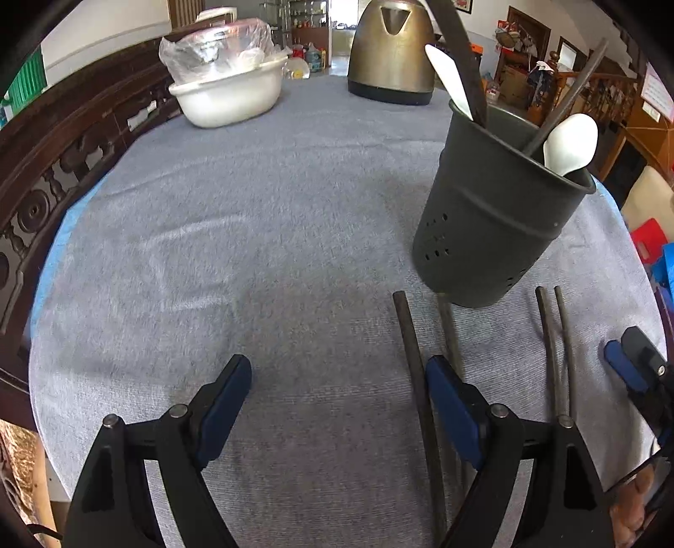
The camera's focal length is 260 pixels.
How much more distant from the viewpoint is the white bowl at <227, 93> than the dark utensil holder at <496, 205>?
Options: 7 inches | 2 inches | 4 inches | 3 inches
7 inches
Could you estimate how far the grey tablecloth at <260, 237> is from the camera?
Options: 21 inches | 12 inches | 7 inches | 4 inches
7 inches
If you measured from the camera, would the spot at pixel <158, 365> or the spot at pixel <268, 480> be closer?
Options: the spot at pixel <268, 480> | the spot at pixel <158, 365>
the spot at pixel <268, 480>
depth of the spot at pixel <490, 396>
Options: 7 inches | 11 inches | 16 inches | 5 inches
5 inches
